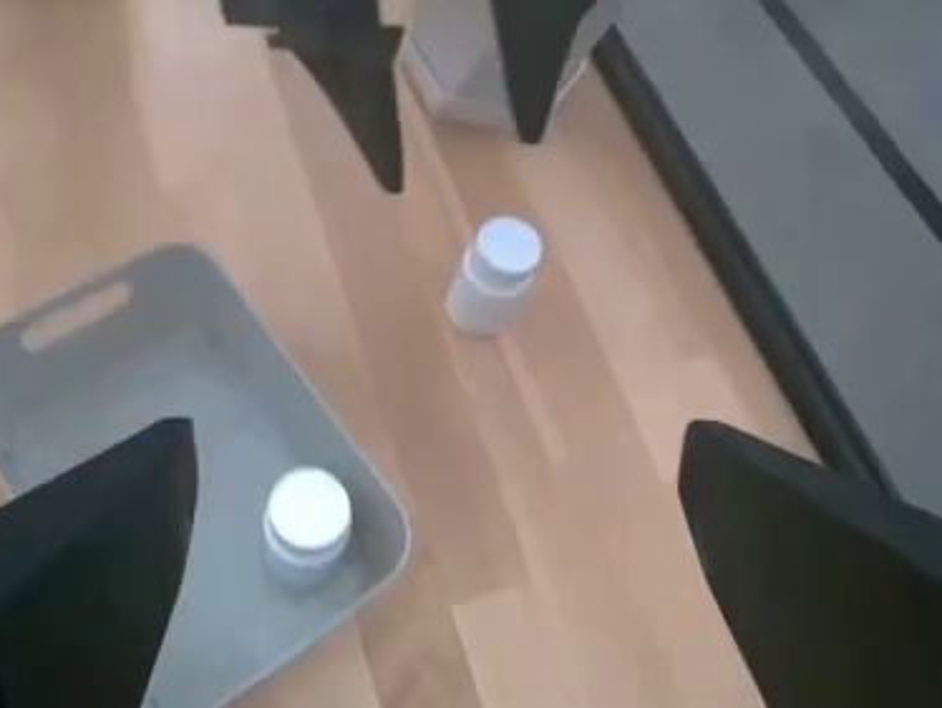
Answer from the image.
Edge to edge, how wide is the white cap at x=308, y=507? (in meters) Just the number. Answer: 0.035
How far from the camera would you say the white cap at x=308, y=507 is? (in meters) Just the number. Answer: 0.356
